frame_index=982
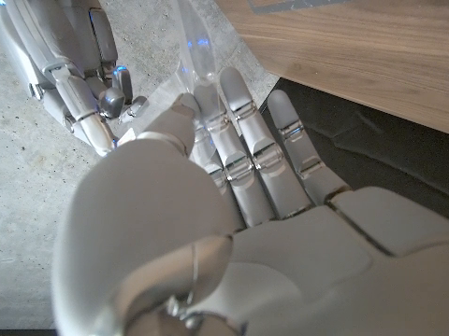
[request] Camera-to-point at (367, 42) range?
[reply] 323 mm.
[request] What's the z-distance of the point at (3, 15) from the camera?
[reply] 177 mm.
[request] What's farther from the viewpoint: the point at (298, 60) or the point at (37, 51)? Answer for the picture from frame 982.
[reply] The point at (298, 60).
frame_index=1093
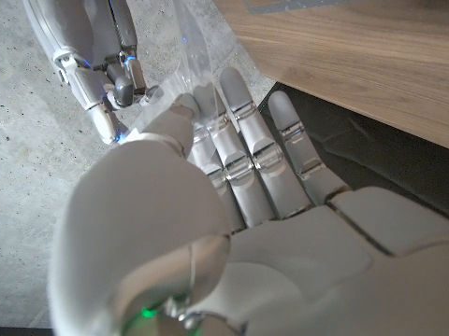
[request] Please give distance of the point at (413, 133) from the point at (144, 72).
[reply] 739 mm.
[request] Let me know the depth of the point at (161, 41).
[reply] 694 mm.
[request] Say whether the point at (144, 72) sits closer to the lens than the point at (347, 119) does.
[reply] No.
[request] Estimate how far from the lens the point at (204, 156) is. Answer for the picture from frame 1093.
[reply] 131 mm.
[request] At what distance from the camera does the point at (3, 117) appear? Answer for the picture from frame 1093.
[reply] 651 mm.
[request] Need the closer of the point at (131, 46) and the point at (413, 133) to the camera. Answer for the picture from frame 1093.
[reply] The point at (131, 46).
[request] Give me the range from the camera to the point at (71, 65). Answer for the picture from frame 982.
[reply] 169 mm.
